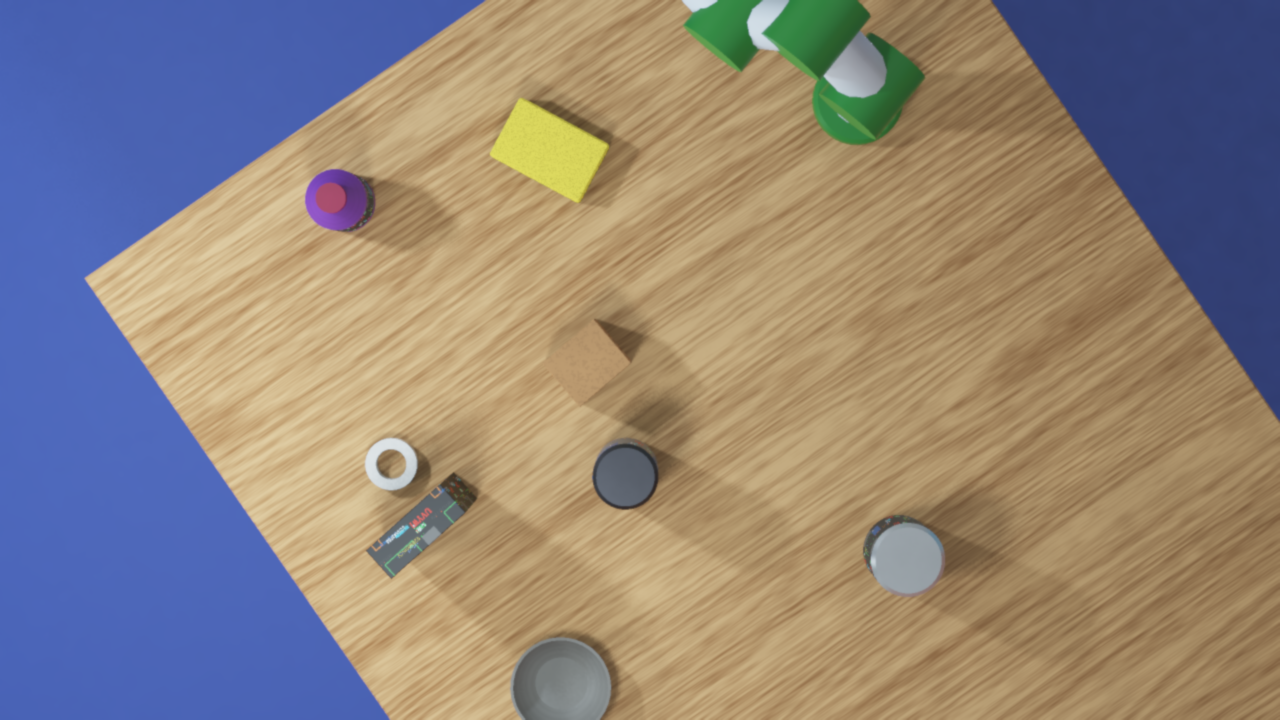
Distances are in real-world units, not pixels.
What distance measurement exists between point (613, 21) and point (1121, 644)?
0.833 metres

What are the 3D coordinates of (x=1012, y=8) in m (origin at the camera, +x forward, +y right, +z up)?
(3.590, 0.490, 0.463)

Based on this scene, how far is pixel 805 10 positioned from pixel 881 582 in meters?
0.597

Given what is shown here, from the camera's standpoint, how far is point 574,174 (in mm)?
2786

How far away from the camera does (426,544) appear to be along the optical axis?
2.646m

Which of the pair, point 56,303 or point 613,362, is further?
point 56,303

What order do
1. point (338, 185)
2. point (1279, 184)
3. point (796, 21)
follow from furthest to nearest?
point (1279, 184)
point (338, 185)
point (796, 21)

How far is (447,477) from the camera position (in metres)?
2.741

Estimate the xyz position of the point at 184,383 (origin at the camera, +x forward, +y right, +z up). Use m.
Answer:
(2.827, -0.472, -0.024)

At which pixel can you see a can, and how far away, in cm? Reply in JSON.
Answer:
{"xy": [625, 474], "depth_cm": 270.5}

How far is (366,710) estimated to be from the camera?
3.615m

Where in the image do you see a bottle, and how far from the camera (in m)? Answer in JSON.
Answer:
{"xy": [340, 200], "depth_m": 2.683}

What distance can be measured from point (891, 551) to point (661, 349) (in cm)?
32.3

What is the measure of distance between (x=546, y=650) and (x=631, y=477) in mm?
233

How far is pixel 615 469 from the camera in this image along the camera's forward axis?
2705 mm

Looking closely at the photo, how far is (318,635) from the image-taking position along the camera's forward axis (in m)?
3.612

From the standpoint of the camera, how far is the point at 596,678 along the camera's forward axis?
2.820 metres

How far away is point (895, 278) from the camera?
2822 millimetres
